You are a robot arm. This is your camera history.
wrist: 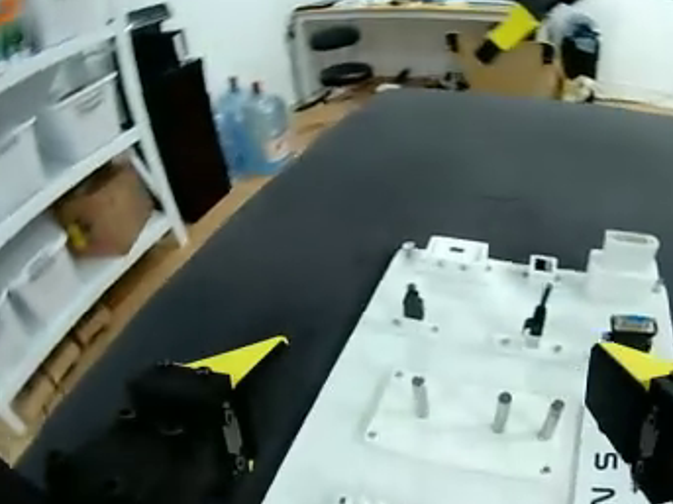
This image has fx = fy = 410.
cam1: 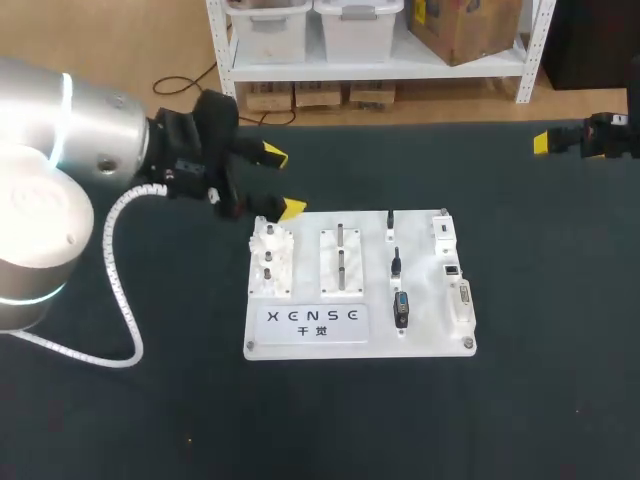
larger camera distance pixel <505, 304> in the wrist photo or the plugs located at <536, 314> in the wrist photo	pixel <505, 304> in the wrist photo
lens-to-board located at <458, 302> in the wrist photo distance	1 foot
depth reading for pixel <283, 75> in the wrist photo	8 feet
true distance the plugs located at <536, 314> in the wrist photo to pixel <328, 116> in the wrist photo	8 feet
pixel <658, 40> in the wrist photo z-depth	6 feet
